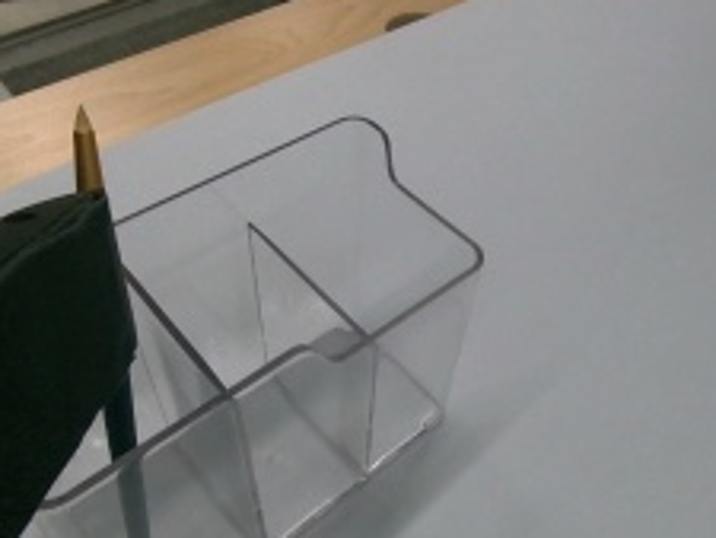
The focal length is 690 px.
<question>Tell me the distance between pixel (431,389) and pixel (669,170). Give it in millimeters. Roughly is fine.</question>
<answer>216 mm.</answer>
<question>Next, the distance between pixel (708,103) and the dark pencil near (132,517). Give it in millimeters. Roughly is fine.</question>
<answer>396 mm.</answer>
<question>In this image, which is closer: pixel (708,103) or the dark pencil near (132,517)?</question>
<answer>The dark pencil near (132,517).</answer>
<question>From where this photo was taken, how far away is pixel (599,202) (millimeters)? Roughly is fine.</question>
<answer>343 mm.</answer>
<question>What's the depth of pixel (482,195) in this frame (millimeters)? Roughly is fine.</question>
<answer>344 mm.</answer>
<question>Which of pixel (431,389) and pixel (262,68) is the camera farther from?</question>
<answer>Pixel (262,68).</answer>
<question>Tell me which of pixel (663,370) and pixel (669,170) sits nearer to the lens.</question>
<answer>Pixel (663,370).</answer>
